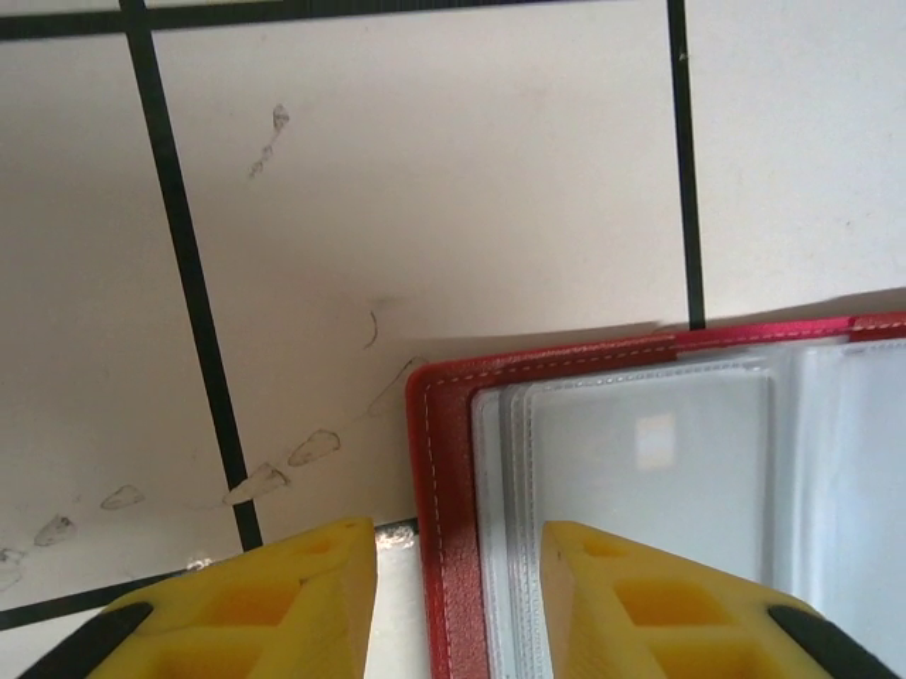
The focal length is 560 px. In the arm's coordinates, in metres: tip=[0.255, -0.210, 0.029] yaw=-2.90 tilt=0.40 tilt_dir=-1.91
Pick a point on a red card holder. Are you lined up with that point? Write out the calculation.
Red card holder: pixel (442, 389)
Going straight down, the gripper lands at: (437, 503)
Offset right in the image ≈ 0.002 m
Offset up in the image ≈ 0.023 m
Image right, in the arm's axes = (cos(yaw), sin(yaw)) = (cos(-2.90), sin(-2.90)) = (-0.971, -0.239)
Image up, in the arm's axes = (-sin(yaw), cos(yaw)) = (0.239, -0.971)
Move = offset right × image right + offset up × image up = 0.002 × (-0.971, -0.239) + 0.023 × (0.239, -0.971) = (0.004, -0.023) m
Target = tip + move = (0.255, -0.210) + (0.004, -0.023) = (0.259, -0.233) m
Distance to move = √(0.004² + (-0.023)²) = 0.023 m
Lined up (within 0.02 m)? 0.023 ≥ 0.02, so no
